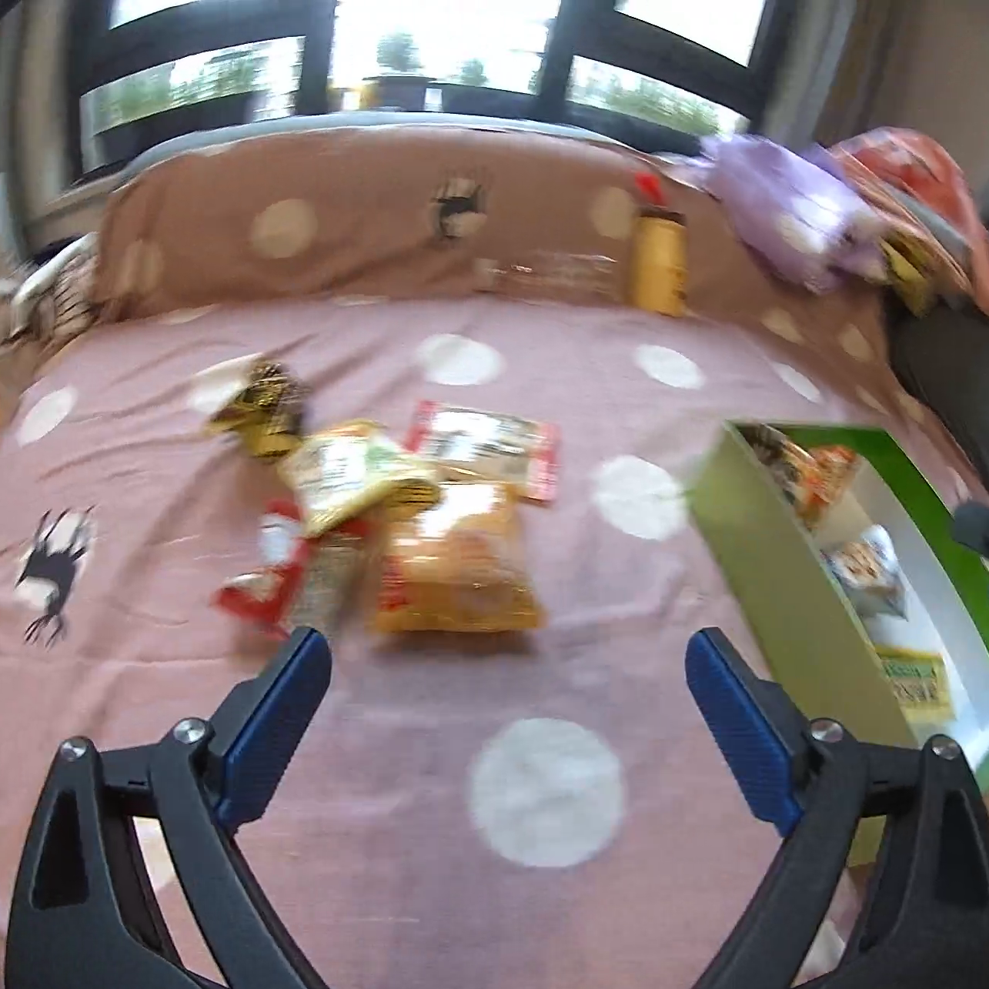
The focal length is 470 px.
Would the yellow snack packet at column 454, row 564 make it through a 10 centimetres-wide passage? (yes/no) Yes
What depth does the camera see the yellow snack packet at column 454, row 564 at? Approximately 21.1 centimetres
